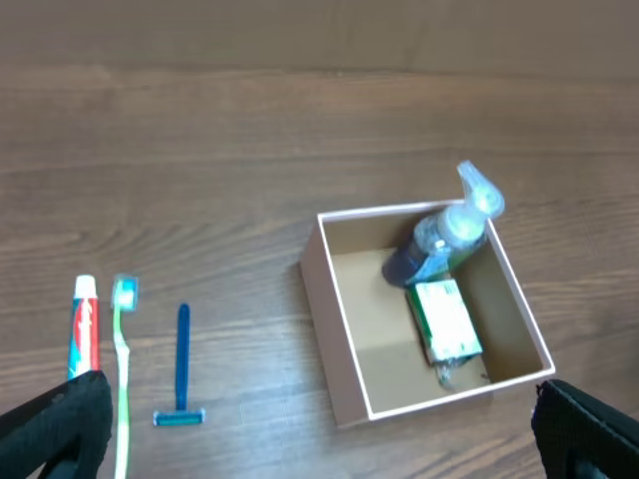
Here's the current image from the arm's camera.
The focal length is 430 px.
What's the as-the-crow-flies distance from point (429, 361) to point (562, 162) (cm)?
about 41.3 cm

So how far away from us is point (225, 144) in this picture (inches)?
about 21.8 in

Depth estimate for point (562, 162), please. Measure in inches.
about 26.3 in

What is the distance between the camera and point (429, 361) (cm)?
about 47.3 cm

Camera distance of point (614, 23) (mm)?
about 679 mm

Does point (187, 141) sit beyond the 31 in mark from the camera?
no

